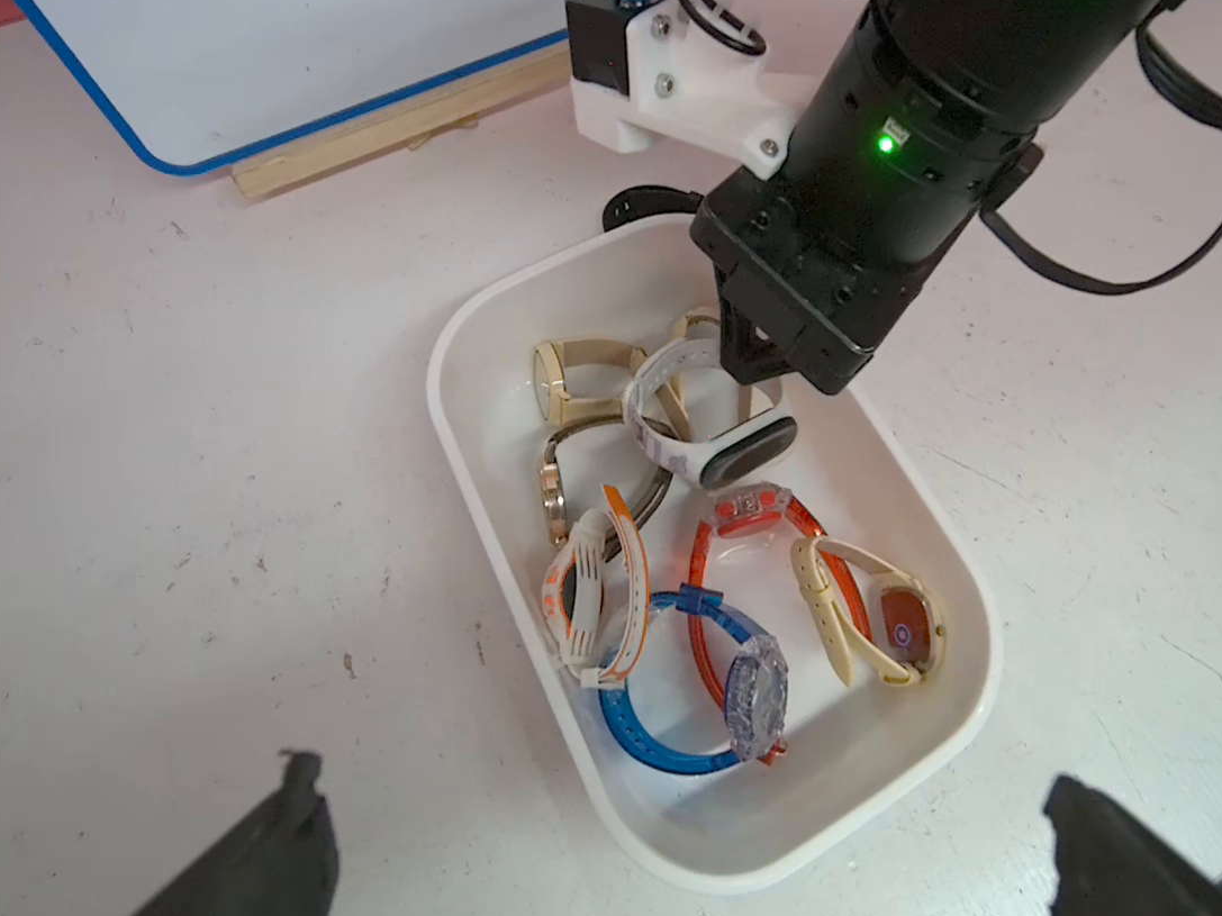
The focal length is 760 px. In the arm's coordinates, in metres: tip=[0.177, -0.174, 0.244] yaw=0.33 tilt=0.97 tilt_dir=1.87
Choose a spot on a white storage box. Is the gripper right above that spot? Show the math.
White storage box: pixel (724, 831)
Spot straight below the gripper: (657, 842)
Error right in the picture ≈ 0.027 m
Error up in the picture ≈ 0.004 m
Picture right, in the arm's axes = (cos(yaw), sin(yaw)) = (cos(0.33), sin(0.33)) = (0.946, 0.324)
Picture up, in the arm's axes = (-sin(yaw), cos(yaw)) = (-0.324, 0.946)
Move = error right * picture right + error up * picture up = 0.027 * (0.946, 0.324) + 0.004 * (-0.324, 0.946) = (0.024, 0.013) m
New position = tip + move = (0.177, -0.174) + (0.024, 0.013) = (0.201, -0.161) m
Length of the move = sqrt(0.024^2 + 0.013^2) = 0.027 m
Lined up (within 0.02 m)? 0.027 >= 0.02, so no
